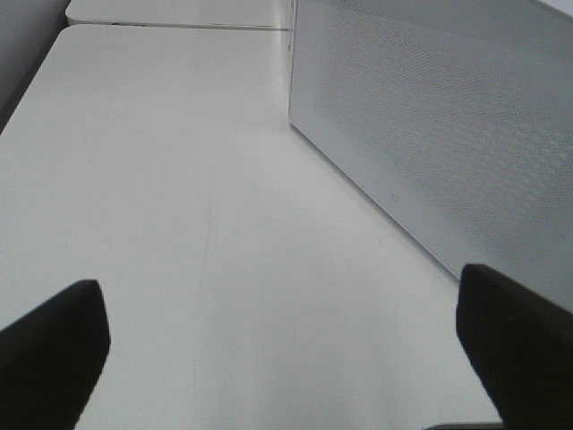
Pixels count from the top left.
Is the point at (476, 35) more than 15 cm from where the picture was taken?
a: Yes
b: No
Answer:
a
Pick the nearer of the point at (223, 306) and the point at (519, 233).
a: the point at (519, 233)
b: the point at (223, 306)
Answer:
a
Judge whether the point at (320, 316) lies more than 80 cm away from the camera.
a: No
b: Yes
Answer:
a
